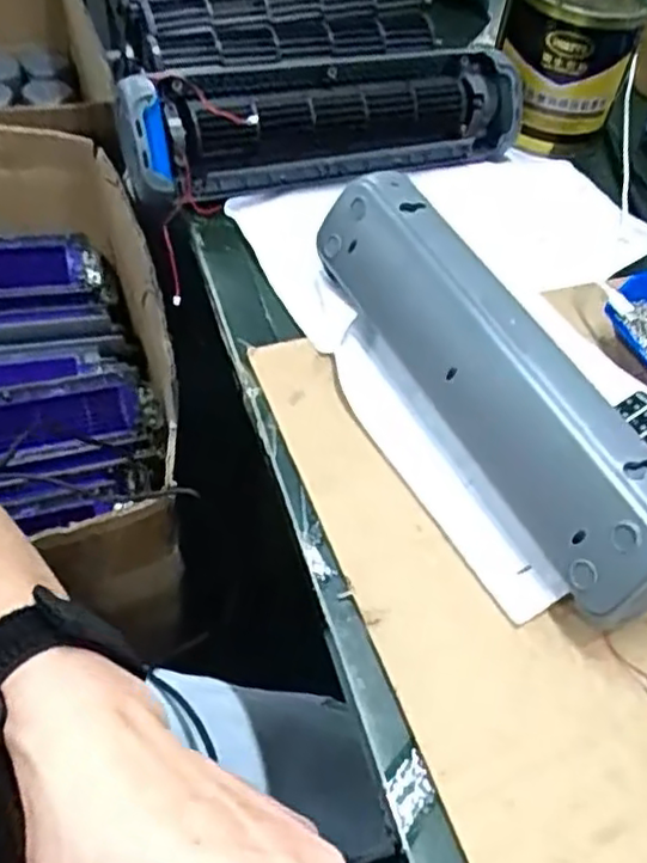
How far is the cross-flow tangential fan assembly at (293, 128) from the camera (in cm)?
58.3
